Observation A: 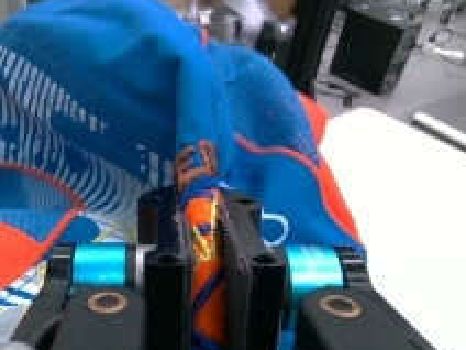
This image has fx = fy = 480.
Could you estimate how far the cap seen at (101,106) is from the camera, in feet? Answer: ~0.5 feet
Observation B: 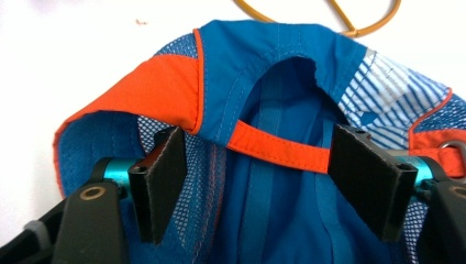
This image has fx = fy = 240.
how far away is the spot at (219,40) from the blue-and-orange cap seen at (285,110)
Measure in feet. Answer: ~0.2 feet
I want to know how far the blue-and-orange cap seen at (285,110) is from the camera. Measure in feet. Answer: ~0.5 feet
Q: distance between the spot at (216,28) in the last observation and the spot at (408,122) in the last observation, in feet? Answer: ~0.4 feet
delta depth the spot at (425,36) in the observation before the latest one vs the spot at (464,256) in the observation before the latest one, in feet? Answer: ~9.9 feet
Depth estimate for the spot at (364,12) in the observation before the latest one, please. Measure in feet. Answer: ~8.4 feet
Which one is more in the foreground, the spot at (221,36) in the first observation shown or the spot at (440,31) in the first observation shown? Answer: The spot at (221,36) in the first observation shown
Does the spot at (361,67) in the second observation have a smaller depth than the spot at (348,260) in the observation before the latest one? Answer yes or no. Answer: No
